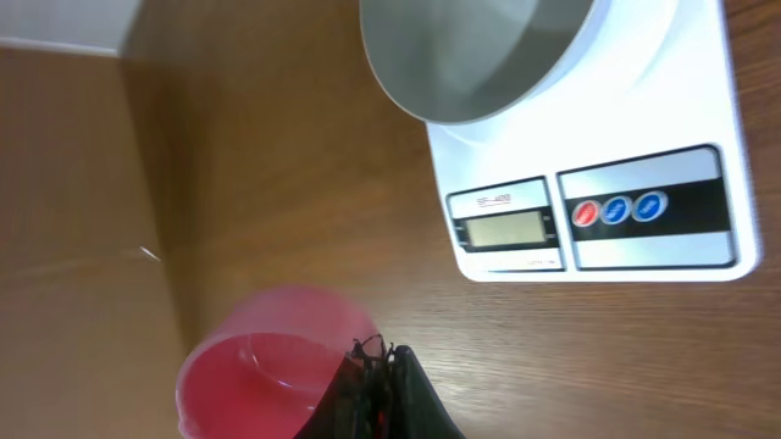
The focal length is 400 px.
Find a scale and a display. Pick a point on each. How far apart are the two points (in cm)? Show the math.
Scale: pixel (594, 181), depth ≈ 20.0 cm
Display: pixel (510, 229), depth ≈ 23.9 cm
Gap across the image ≈ 4.0 cm
Depth gap = 23.9 − 20.0 = 3.9 cm
Total distance = √(gap across the image² + depth gap²) = √(4.0² + 3.9²) = 5.6 cm
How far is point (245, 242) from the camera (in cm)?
53.6
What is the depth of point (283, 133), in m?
0.430
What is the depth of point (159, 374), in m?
0.792
